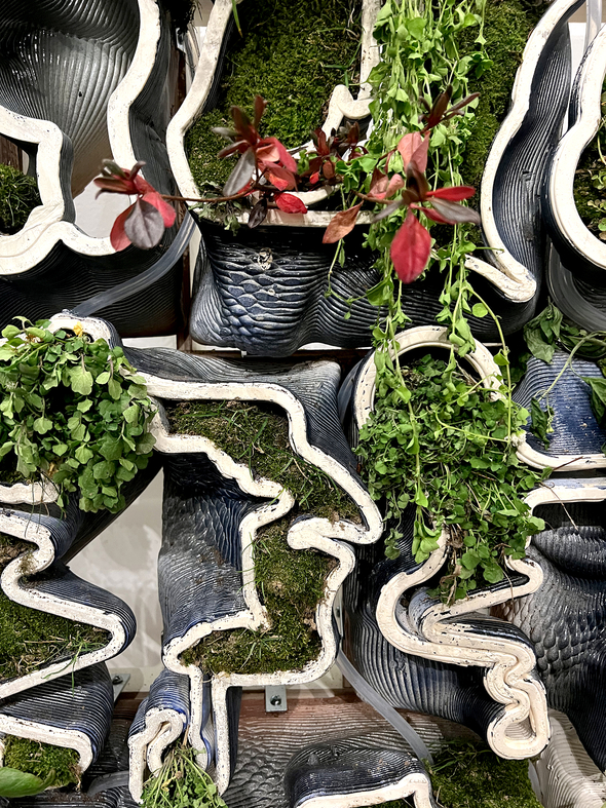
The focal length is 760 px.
1. Estimate, in the real 3D scene, the distance from the point at [10, 642] to the white concrete-like border at [440, 618]. Give it in centimeters.
38.9 cm.
2. So is the white concrete-like border at [440, 618] further from the camera than 130 cm, would you say? (Y/N)
N.
3. Find the distance between the red leaf cluster at [140, 212] and the camera. Give it in centimeters.
52.0 cm.
4. I want to know how far the point at [568, 656] is from the camera. Give it in centimeters.
77.3 cm.
5. Checking: how far is the point at [349, 283] from my camera right now? Give it in centimeters.
69.4 cm.
6. How much distance lies between the point at [568, 656] and the red leaf cluster at [140, 212], point to point? Give it in centimeters.
59.9 cm.
7. I'm checking: the point at [267, 397] further than 96 cm from the camera? (Y/N)
N.
8. What's the camera depth reading for the point at [10, 642]? Give it in centimeters.
69.2 cm.
